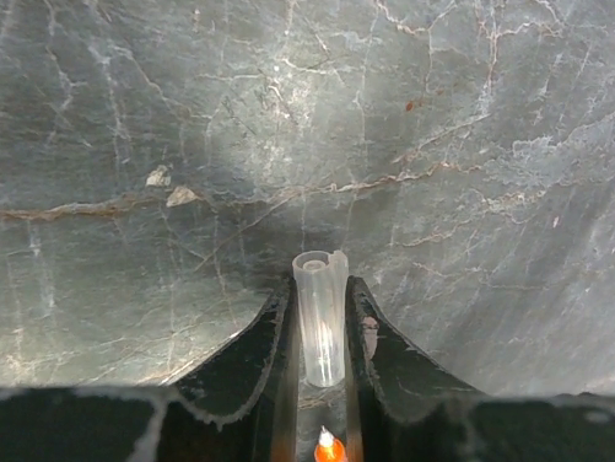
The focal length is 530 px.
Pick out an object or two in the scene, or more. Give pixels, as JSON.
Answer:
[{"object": "clear cap", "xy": [319, 320]}]

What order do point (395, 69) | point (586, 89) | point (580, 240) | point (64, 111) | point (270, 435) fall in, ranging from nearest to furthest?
point (270, 435) → point (64, 111) → point (395, 69) → point (586, 89) → point (580, 240)

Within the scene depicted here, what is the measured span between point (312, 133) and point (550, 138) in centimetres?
10.0

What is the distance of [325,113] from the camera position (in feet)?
0.416

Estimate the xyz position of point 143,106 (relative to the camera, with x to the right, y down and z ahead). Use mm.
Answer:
(-32, -24, 103)

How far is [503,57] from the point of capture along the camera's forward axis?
5.82 inches

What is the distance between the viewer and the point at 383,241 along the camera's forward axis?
0.535 feet

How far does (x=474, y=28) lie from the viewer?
0.137m

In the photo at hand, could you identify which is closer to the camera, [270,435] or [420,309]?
[270,435]

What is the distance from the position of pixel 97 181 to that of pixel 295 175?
0.046 m

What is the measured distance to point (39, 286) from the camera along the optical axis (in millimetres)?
112

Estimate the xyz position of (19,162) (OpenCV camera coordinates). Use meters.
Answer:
(-0.052, -0.012, 0.098)

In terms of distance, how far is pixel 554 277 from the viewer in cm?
24.2

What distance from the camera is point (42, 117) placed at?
0.314 ft

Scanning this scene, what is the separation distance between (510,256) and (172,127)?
15.1 centimetres

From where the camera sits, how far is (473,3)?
5.20 inches

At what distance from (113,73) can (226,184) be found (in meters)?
0.035

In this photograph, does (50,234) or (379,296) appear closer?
(50,234)
